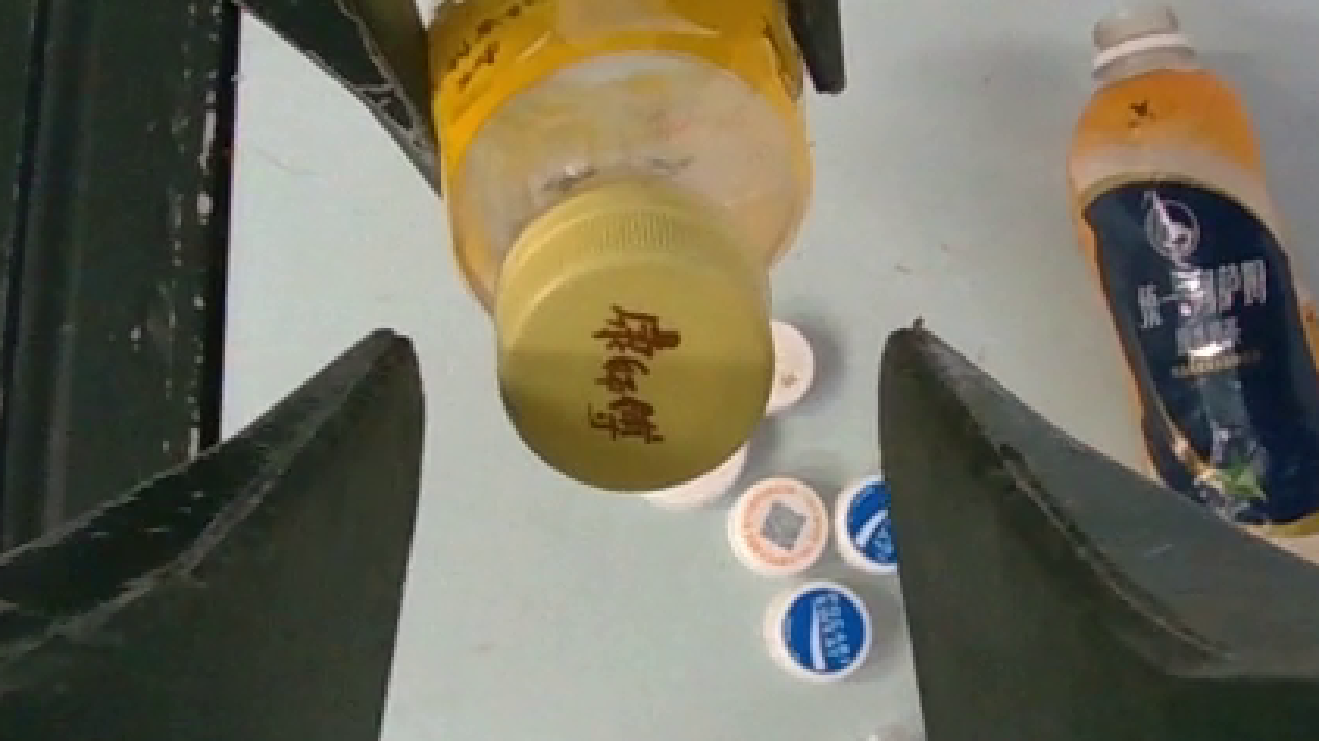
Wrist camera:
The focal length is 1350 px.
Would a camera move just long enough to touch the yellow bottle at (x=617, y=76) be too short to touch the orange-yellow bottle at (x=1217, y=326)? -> yes
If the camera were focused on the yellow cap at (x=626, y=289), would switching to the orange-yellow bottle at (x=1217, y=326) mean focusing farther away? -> yes
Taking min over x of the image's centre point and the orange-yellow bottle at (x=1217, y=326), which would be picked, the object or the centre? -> the centre
